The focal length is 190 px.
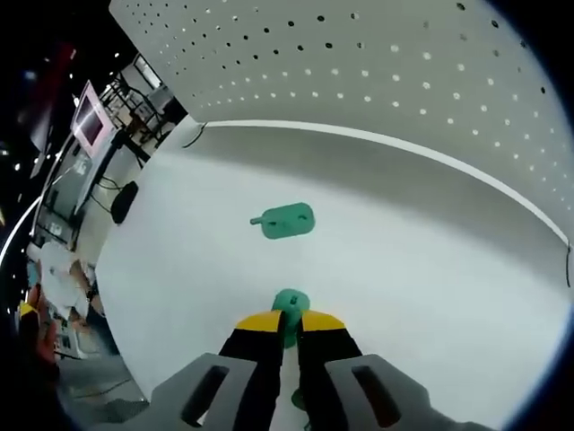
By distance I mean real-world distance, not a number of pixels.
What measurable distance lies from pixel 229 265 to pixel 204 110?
0.261 metres

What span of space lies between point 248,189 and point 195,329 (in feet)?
0.494

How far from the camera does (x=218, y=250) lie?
6.70 inches

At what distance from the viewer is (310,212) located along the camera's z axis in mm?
147

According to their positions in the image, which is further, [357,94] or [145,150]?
[145,150]

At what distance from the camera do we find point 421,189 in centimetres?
13.2

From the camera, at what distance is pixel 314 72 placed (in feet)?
0.421

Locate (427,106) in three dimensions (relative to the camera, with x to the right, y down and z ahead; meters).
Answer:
(0.110, -0.093, 0.100)

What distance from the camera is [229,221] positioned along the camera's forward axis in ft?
0.594

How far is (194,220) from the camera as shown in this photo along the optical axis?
199 mm

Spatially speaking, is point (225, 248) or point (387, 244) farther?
point (225, 248)

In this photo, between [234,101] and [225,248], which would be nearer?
[225,248]

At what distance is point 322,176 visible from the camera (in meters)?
0.168

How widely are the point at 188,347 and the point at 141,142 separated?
4.811m

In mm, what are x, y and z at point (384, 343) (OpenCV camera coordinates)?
(63, 81, 97)

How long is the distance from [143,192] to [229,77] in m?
0.272

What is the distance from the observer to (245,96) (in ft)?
0.637
